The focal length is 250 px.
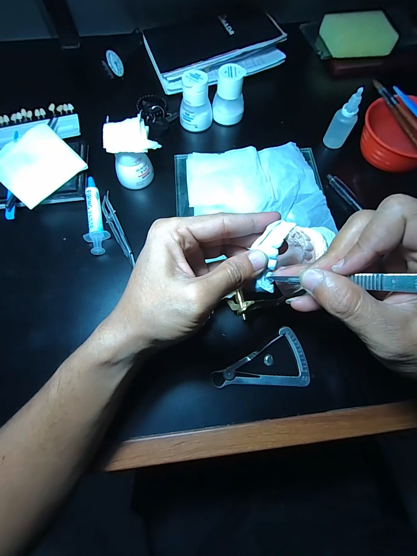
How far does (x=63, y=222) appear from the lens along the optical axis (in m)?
0.332

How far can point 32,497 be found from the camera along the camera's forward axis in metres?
0.171

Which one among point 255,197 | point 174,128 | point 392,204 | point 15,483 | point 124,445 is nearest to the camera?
point 392,204

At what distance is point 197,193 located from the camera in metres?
0.326

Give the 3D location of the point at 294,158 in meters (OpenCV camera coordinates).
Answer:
(0.119, -0.165, 0.350)

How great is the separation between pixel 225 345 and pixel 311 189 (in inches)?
9.26

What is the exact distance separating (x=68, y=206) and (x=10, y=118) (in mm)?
194

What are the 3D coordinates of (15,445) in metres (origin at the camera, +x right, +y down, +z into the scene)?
(-0.135, 0.117, 0.171)

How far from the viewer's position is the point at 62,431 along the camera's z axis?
0.173m

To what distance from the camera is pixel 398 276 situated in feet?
0.467

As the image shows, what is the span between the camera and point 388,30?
423mm

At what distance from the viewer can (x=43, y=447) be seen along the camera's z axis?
0.170 meters

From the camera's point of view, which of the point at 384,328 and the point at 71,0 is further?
the point at 71,0

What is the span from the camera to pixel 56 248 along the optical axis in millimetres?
313

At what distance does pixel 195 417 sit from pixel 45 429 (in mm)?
139

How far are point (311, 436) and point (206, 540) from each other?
31.5cm

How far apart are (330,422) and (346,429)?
16mm

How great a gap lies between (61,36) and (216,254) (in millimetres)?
550

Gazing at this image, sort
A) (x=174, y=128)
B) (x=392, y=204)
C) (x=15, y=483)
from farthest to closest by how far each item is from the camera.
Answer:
1. (x=174, y=128)
2. (x=15, y=483)
3. (x=392, y=204)

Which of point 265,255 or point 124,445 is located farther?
point 124,445

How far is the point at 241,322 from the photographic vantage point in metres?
0.284

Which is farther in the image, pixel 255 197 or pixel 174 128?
pixel 174 128

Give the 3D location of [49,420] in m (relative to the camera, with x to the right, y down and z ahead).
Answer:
(-0.110, 0.099, 0.170)
